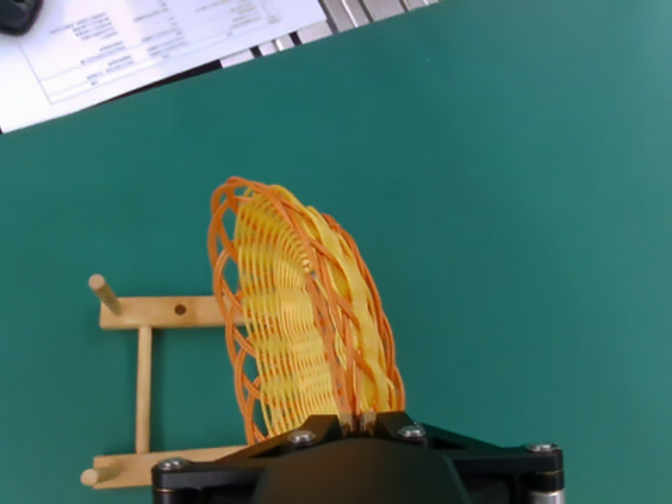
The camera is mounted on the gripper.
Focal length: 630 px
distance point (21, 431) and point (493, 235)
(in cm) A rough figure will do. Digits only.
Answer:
41
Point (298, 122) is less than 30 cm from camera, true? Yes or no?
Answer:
No.
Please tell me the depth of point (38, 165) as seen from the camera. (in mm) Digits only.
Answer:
515
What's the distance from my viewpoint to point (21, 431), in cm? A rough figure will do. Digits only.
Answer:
45
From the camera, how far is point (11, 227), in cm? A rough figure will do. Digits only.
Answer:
50
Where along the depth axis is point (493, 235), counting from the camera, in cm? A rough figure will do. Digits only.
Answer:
57
